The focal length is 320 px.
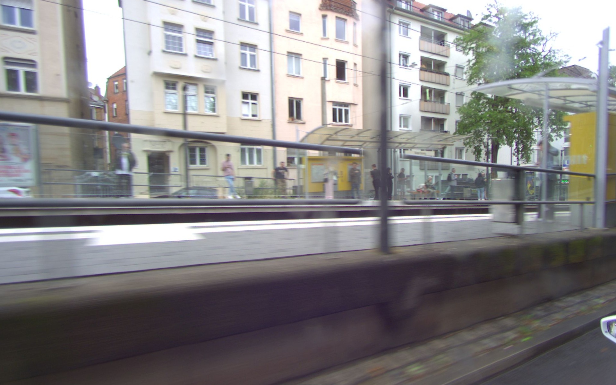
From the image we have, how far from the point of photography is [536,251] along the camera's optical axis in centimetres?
394

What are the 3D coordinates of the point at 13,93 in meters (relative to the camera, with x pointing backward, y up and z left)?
(-16.40, 5.06, 15.39)

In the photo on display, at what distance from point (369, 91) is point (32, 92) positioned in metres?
21.1

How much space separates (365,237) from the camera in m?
3.26

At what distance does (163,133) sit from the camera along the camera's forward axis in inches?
784

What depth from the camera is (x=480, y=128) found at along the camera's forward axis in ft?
99.0

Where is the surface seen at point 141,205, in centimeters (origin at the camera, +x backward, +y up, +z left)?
(-946, -29, 506)

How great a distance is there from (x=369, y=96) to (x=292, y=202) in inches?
366

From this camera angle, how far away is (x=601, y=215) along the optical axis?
5.80m

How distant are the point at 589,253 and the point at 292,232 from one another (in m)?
4.74

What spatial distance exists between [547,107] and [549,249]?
2933mm

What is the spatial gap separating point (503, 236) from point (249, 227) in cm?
300

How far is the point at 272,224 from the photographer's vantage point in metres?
3.88

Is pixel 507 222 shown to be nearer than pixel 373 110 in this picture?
No

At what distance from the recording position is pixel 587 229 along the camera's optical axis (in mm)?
4816

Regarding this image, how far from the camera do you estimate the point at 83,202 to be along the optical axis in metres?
8.73

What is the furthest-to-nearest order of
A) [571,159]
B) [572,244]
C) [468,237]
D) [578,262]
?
[571,159] → [578,262] → [572,244] → [468,237]

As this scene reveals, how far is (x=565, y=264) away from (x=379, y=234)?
11.8ft

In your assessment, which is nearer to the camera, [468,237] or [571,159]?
[468,237]

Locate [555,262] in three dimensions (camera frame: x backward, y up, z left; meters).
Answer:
(-4.41, -0.91, -3.42)

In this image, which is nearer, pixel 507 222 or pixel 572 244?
pixel 572 244

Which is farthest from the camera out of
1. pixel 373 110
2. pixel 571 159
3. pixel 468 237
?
pixel 571 159

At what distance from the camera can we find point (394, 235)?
11.1ft
